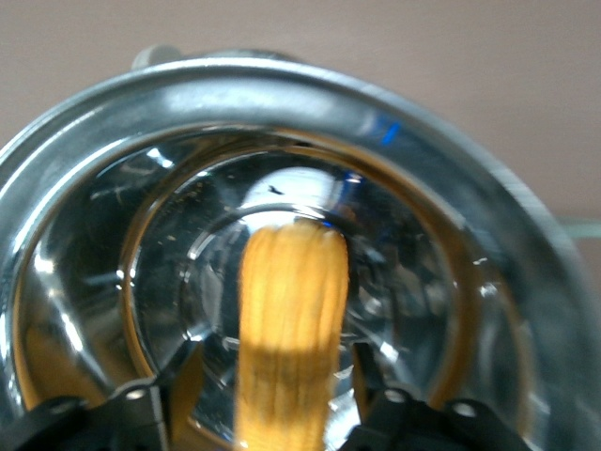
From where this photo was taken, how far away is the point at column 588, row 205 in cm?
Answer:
approximately 21.8 cm
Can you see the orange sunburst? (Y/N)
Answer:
N
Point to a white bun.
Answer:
I can't find the white bun in this picture.
